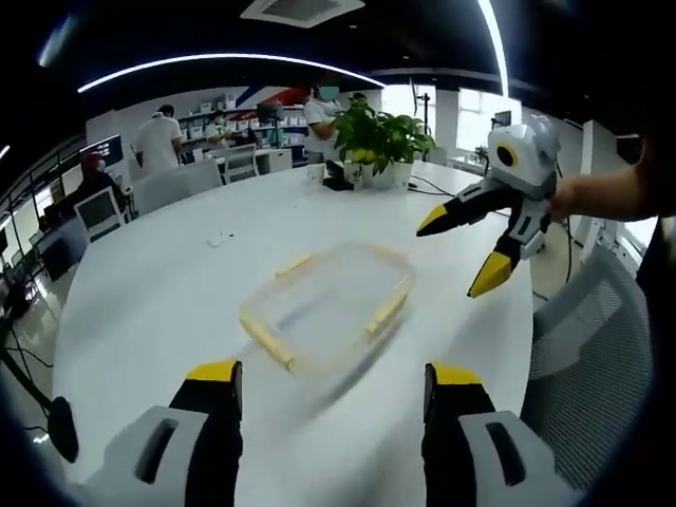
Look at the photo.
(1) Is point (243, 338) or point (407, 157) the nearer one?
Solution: Point (243, 338)
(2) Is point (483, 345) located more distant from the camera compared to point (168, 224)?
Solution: No
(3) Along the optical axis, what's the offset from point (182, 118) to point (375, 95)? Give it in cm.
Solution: 114.7cm
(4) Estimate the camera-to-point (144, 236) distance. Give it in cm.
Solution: 49.9cm
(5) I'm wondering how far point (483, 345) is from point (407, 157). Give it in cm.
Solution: 71.6cm
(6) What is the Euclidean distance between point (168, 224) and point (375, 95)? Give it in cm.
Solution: 666.9cm
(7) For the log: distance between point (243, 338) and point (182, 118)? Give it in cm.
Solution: 655.8cm
